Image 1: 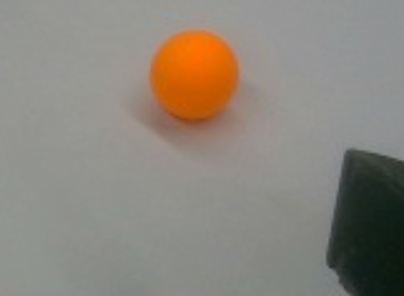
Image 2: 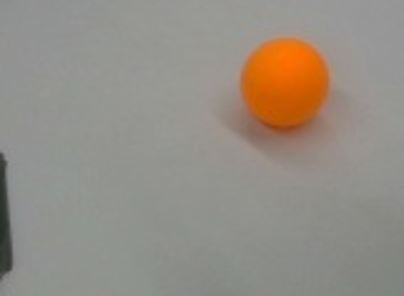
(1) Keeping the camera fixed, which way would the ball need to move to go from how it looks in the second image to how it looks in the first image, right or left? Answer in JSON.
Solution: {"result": "left"}
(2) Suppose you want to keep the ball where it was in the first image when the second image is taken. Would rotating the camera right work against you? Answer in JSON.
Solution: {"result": "no"}
